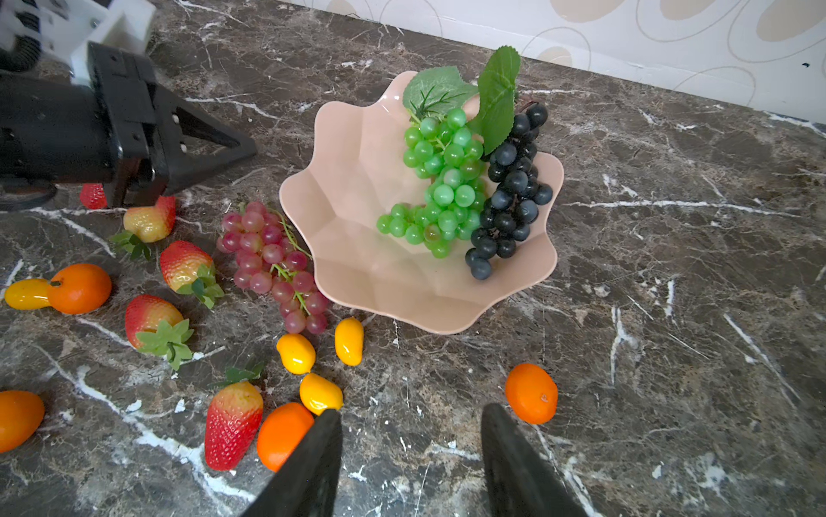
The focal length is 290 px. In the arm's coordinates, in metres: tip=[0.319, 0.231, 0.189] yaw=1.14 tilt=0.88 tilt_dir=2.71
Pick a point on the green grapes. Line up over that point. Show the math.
Green grapes: pixel (442, 192)
Where the gripper would land: (409, 403)
Offset right in the image ≈ 0.029 m
Offset up in the image ≈ 0.160 m
Image right, in the arm's axes = (cos(yaw), sin(yaw)) = (cos(1.14), sin(1.14)) = (0.418, 0.909)
Image up, in the arm's axes = (-sin(yaw), cos(yaw)) = (-0.909, 0.418)
Move = offset right · image right + offset up · image up = 0.029 · (0.418, 0.909) + 0.160 · (-0.909, 0.418) = (-0.133, 0.093) m
Goal = tip + move = (0.319, 0.231) + (-0.133, 0.093) = (0.186, 0.324) m
Distance to move = √((-0.133)² + 0.093²) = 0.162 m
Lined up before moving (within 0.02 m)? 0.162 ≥ 0.02, so no
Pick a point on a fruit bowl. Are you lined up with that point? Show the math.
Fruit bowl: pixel (357, 179)
Where the gripper would land: (409, 403)
Offset right in the image ≈ -0.055 m
Offset up in the image ≈ 0.205 m
Image right, in the arm's axes = (cos(yaw), sin(yaw)) = (cos(1.14), sin(1.14)) = (0.418, 0.909)
Image up, in the arm's axes = (-sin(yaw), cos(yaw)) = (-0.909, 0.418)
Move = offset right · image right + offset up · image up = -0.055 · (0.418, 0.909) + 0.205 · (-0.909, 0.418) = (-0.209, 0.036) m
Goal = tip + move = (0.319, 0.231) + (-0.209, 0.036) = (0.110, 0.267) m
Distance to move = √((-0.209)² + 0.036²) = 0.212 m
Lined up (within 0.02 m)? 0.212 ≥ 0.02, so no
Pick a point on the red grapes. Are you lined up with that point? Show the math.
Red grapes: pixel (272, 260)
Where the gripper would land: (409, 403)
Offset right in the image ≈ -0.127 m
Offset up in the image ≈ 0.112 m
Image right, in the arm's axes = (cos(yaw), sin(yaw)) = (cos(1.14), sin(1.14)) = (0.418, 0.909)
Image up, in the arm's axes = (-sin(yaw), cos(yaw)) = (-0.909, 0.418)
Move = offset right · image right + offset up · image up = -0.127 · (0.418, 0.909) + 0.112 · (-0.909, 0.418) = (-0.155, -0.069) m
Goal = tip + move = (0.319, 0.231) + (-0.155, -0.069) = (0.164, 0.162) m
Distance to move = √((-0.155)² + (-0.069)²) = 0.170 m
Lined up (within 0.02 m)? 0.170 ≥ 0.02, so no
